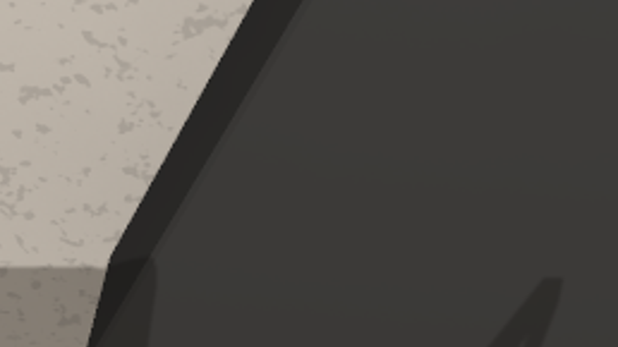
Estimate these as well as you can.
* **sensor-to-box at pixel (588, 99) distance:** 12.7 centimeters
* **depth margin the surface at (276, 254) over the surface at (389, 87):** 2.1 centimeters
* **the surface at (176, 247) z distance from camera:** 14.8 centimeters
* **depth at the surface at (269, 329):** 16.0 centimeters
